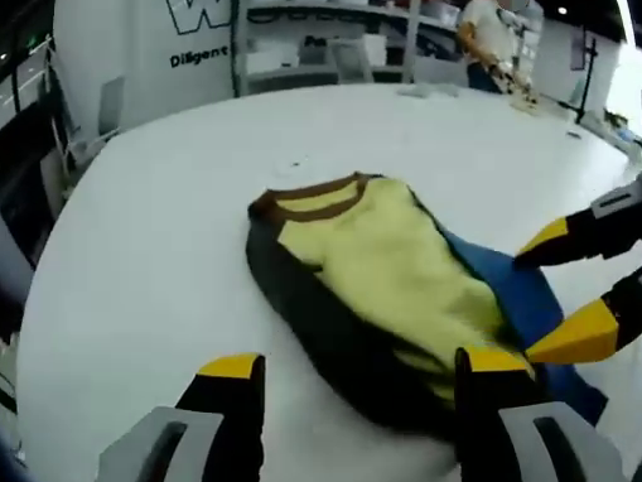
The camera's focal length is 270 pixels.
**the point at <303, 22> further from lens than the point at <187, 318>
Answer yes or no.**
yes

**What depth does the camera see the point at <323, 413> at?**
150 mm

**How far from the point at <323, 413> is the point at <303, 22>?**
2786 mm

**Order the point at <285, 332> and the point at <479, 206> by distance to the camera: which is closest?**
the point at <285, 332>

**Taking the point at <431, 201> as the closer one, how much farther is the point at <386, 173>?**
52 mm

**Measure how far the point at <285, 332> and the point at <479, 206> are from each other.**
288 mm

